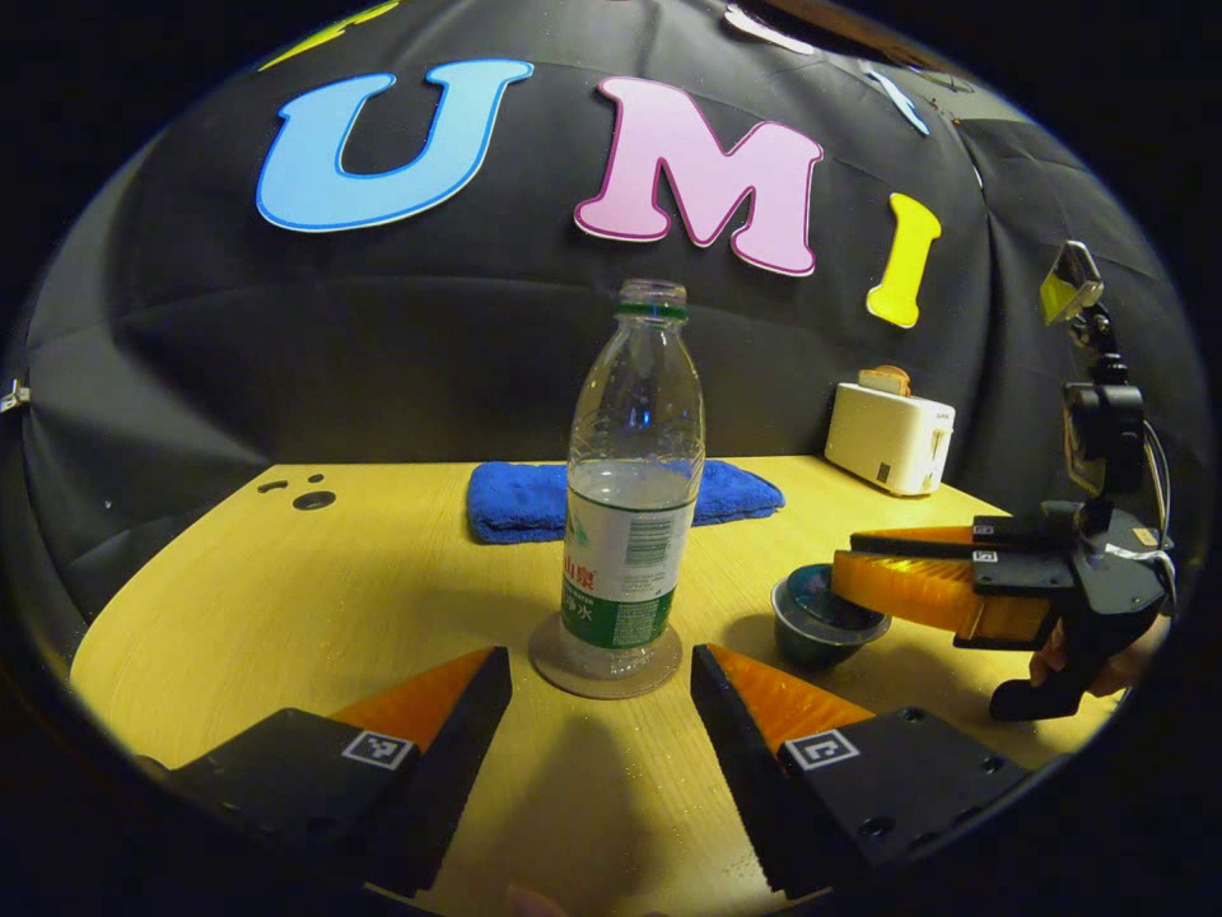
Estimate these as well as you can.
From this photo, how wide is the bottle @ (632,490)? 5 centimetres
Estimate the distance from the camera to the teacup @ (822,622). 18 centimetres
Estimate how far from the lens the bottle @ (632,490) is. 16 centimetres
